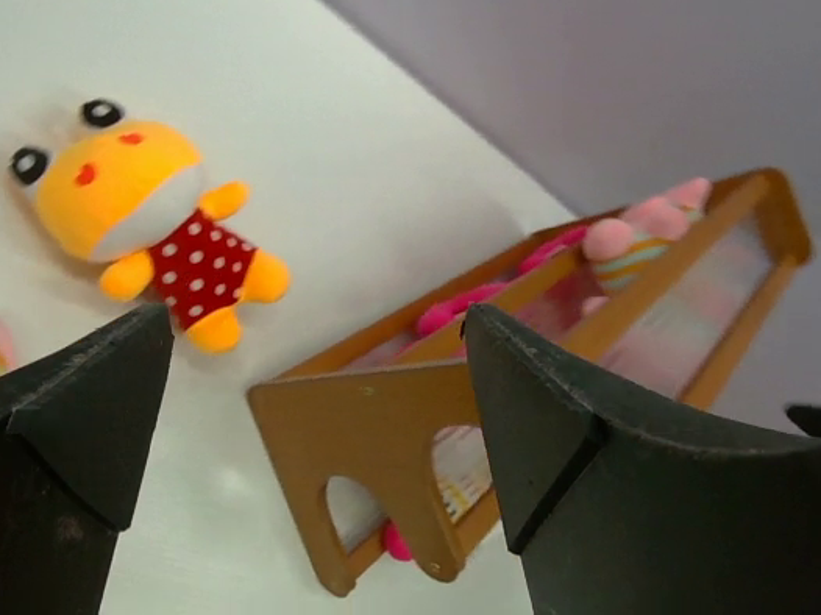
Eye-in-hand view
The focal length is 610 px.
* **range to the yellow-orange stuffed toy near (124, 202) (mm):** 400
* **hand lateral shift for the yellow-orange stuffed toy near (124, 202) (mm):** left by 136
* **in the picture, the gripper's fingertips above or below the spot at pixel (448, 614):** above
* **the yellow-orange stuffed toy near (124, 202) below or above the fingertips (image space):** above
